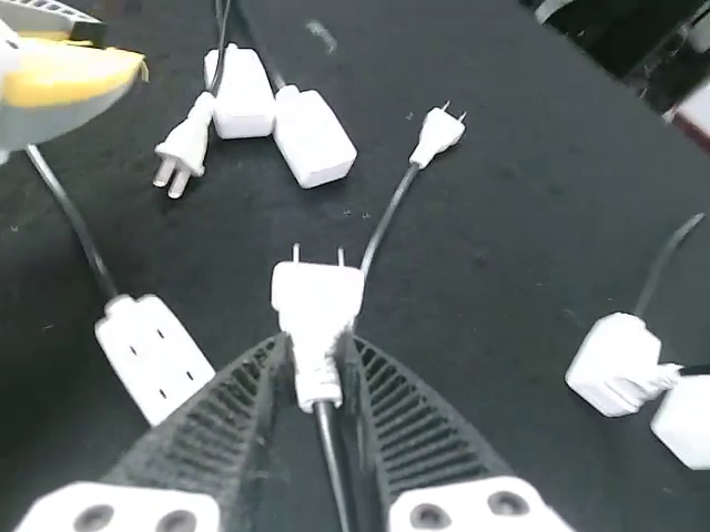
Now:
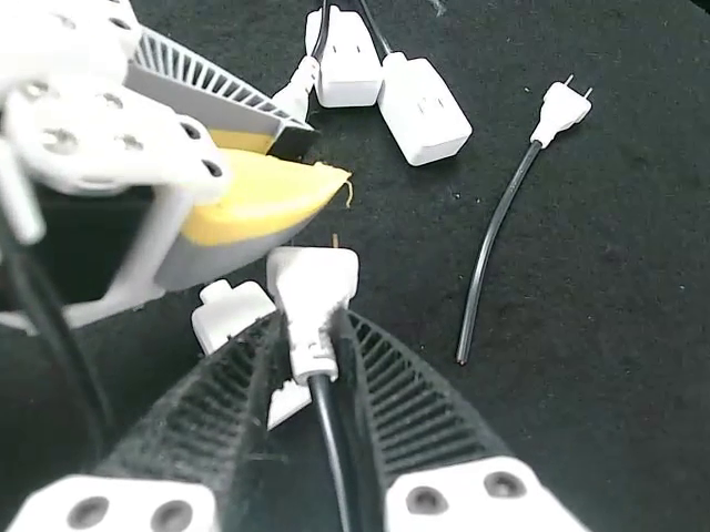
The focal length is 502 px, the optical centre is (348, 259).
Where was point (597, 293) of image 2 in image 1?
[465, 292]
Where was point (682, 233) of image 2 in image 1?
[542, 237]
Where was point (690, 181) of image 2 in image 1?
[551, 191]
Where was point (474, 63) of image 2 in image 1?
[362, 93]
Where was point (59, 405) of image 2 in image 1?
out of view
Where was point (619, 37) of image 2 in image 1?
[494, 64]
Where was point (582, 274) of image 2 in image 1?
[453, 277]
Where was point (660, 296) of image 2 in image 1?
[520, 292]
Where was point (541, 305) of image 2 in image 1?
[416, 305]
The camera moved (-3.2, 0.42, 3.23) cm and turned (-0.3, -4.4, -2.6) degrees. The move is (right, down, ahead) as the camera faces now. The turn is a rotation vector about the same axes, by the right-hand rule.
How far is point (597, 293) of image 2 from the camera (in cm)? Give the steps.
In image 1: (465, 292)
Lens distortion: small
Corrected for the turn = (465, 292) rotated by (0.3, 4.4, 2.6) degrees = (505, 296)
Disparity in x = 505 - 597 = -92 px
Pixels from centre = 505 - 348 = 157 px
Depth = (focal length · move right - pixels from centre · move ahead) / disparity = (502 · (-3.2) - 157 · 3.23) / (-92) = (-1606.4 - 507.11) / (-92) = -2113.51 / (-92) = 23.0 cm
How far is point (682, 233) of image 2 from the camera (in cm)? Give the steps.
In image 1: (542, 237)
Lens distortion: small
Corrected for the turn = (542, 237) rotated by (0.3, 4.4, 2.6) degrees = (589, 244)
Disparity in x = 589 - 682 = -93 px
Pixels from centre = 589 - 348 = 241 px
Depth = (focal length · move right - pixels from centre · move ahead) / disparity = (502 · (-3.2) - 241 · 3.23) / (-93) = (-1606.4 - 778.43) / (-93) = -2384.83 / (-93) = 25.6 cm
